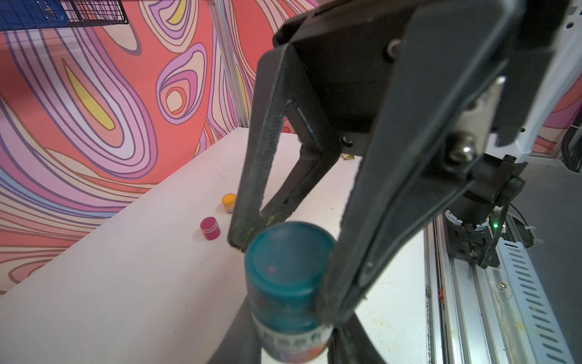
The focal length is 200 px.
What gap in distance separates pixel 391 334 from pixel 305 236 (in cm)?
30.5

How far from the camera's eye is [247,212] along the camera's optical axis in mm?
80

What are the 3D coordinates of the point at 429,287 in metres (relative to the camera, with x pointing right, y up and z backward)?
(0.220, -0.163, -0.327)

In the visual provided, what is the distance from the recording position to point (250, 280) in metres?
0.064

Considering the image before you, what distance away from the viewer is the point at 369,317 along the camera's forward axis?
0.301 m

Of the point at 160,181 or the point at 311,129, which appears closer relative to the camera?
the point at 311,129

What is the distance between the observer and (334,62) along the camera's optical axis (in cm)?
8.1

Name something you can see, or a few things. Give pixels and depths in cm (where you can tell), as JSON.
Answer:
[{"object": "magenta jar", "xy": [210, 228], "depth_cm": 41.8}, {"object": "orange jar", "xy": [229, 201]}, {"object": "paint jar", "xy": [291, 315], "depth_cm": 6.0}]

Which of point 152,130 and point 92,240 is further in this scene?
point 152,130

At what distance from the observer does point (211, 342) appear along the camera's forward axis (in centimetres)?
29.3

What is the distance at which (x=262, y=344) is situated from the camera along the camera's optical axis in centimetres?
7.3

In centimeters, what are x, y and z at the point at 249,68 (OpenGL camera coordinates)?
(-16.6, 39.6, -78.5)

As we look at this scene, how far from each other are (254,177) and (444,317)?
0.372 m

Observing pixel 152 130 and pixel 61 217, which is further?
pixel 152 130

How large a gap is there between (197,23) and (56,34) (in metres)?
0.372

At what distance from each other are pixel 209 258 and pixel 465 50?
0.443 meters

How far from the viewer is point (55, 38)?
16.04 inches

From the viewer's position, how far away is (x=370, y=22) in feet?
0.209
